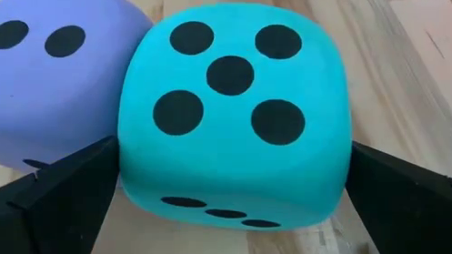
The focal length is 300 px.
(1) From which side should air be blown at the purple die at (21, 79) to move it away from the photo's middle, left or right?
Solution: right
(2) In a horizontally flipped copy of this image, which side of the purple die at (21, 79) would the teal die at (230, 116) be on, left or right?
Solution: left
